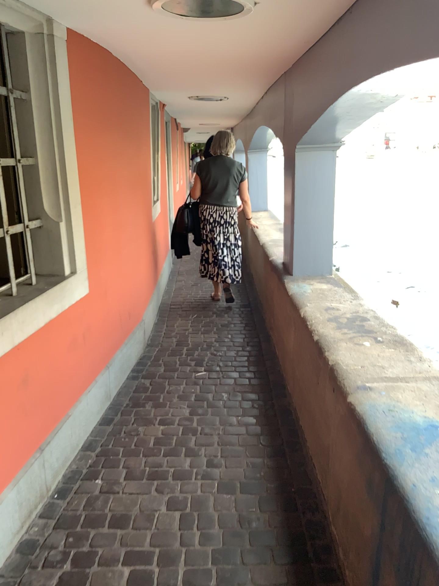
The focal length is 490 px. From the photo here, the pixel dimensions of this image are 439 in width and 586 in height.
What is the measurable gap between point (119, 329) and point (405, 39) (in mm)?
2375

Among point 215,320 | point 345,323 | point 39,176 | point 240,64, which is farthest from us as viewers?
point 215,320

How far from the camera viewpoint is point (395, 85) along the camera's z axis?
1.84 metres

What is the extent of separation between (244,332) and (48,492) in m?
2.16

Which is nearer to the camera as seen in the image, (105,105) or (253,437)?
(253,437)

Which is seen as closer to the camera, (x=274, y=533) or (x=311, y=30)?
(x=274, y=533)

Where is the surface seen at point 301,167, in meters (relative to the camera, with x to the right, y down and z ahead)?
(0.54, -0.77, 3.17)

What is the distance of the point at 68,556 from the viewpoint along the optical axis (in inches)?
71.3

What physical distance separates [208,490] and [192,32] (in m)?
2.07

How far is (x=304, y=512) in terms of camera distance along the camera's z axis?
2010 mm

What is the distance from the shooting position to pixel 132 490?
2148 millimetres

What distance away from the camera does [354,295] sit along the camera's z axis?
2846mm

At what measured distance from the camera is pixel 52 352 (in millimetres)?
2178

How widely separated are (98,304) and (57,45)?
1301mm

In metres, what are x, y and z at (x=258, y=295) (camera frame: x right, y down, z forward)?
(0.38, 0.08, 4.63)

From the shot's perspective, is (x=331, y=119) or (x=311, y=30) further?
(x=331, y=119)

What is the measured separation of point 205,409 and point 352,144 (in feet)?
5.89

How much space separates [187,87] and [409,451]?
3.27 metres

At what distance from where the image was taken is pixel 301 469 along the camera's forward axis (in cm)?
228

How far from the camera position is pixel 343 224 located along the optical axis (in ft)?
10.4

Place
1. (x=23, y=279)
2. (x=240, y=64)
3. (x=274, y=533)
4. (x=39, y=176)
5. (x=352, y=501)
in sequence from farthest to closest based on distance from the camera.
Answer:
1. (x=240, y=64)
2. (x=39, y=176)
3. (x=23, y=279)
4. (x=274, y=533)
5. (x=352, y=501)

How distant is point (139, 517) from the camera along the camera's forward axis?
6.52 feet

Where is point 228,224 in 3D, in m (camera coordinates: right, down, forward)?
(0.09, -0.58, 4.59)
